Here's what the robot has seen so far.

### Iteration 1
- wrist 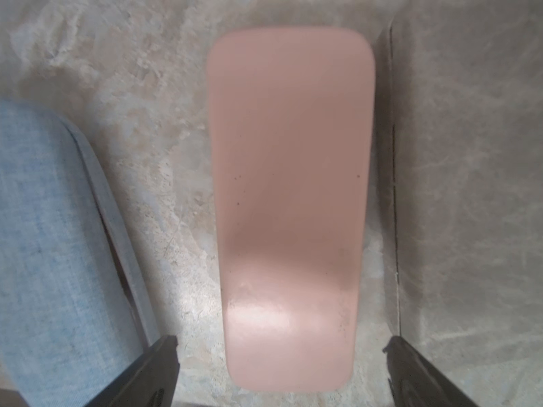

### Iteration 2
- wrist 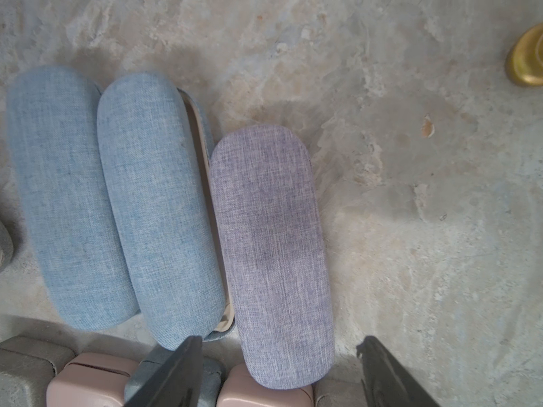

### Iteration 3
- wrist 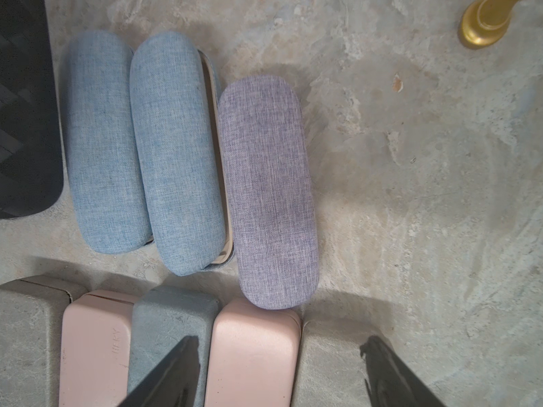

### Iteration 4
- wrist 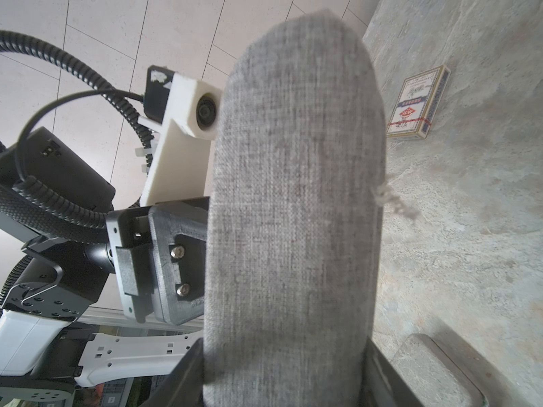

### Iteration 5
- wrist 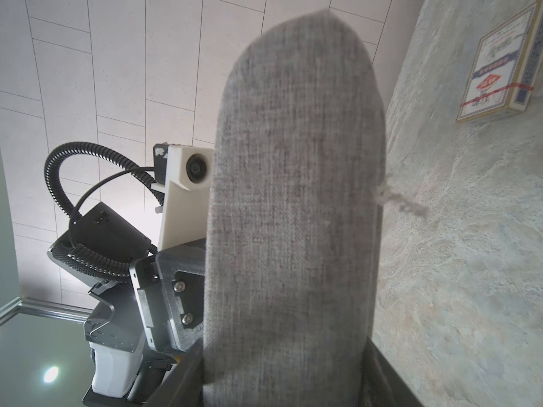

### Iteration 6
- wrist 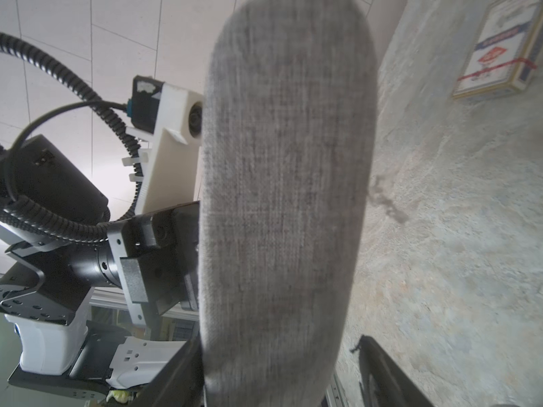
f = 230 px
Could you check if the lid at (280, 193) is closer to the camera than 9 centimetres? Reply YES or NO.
YES

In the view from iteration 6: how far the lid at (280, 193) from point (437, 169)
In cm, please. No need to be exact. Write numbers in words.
Twenty-nine centimetres

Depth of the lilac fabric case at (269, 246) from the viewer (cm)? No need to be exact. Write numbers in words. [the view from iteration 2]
Thirteen centimetres

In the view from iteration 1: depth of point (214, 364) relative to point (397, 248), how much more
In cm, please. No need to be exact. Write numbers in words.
Four centimetres

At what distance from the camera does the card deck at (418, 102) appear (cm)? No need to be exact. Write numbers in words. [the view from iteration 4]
Thirty-three centimetres

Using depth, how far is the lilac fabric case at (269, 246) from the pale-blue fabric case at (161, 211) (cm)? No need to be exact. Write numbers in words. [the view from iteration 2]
Seven centimetres

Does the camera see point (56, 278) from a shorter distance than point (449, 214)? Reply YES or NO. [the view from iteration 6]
YES

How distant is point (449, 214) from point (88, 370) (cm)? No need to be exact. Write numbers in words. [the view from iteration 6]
Fifty-three centimetres

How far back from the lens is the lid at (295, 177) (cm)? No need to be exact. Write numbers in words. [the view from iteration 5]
Six centimetres

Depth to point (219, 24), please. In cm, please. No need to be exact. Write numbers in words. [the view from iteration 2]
Fifteen centimetres

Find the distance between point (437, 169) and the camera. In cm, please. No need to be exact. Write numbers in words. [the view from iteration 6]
Twenty-seven centimetres

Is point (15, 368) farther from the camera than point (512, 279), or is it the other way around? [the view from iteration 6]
Point (15, 368)

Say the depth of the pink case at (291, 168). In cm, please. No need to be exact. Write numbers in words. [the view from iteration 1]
Ten centimetres

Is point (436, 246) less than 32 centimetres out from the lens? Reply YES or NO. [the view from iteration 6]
YES

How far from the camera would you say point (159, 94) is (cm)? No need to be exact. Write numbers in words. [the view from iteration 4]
Sixteen centimetres

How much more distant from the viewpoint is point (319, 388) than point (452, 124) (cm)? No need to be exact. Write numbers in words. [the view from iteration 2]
Three centimetres

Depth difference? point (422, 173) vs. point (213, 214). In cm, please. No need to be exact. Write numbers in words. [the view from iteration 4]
Twenty-four centimetres

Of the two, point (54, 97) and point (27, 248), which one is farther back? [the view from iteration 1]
Point (54, 97)

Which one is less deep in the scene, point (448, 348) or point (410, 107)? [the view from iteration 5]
Point (448, 348)

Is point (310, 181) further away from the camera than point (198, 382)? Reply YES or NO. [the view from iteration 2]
YES

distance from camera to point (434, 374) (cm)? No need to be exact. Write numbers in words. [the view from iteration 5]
Twenty-four centimetres

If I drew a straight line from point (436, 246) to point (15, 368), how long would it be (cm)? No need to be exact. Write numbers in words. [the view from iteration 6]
Fifty-four centimetres

